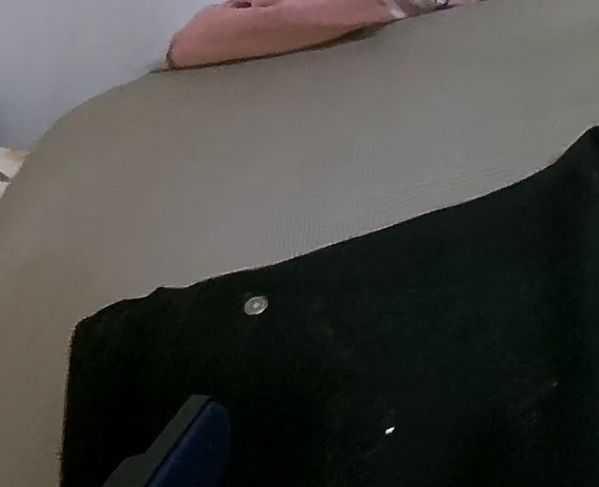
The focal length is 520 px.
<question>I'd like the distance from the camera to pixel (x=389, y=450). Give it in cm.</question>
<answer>18 centimeters, roughly.</answer>
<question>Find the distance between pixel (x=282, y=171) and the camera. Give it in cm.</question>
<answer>Depth: 36 centimeters.</answer>
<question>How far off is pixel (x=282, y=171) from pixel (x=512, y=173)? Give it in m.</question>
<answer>~0.16 meters</answer>
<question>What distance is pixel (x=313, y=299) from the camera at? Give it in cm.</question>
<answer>Pixel (x=313, y=299) sits about 23 centimeters away.</answer>
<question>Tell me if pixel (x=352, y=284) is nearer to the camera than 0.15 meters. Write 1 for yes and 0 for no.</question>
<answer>0</answer>
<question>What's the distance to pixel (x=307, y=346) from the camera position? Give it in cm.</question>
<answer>Maybe 22 centimeters.</answer>
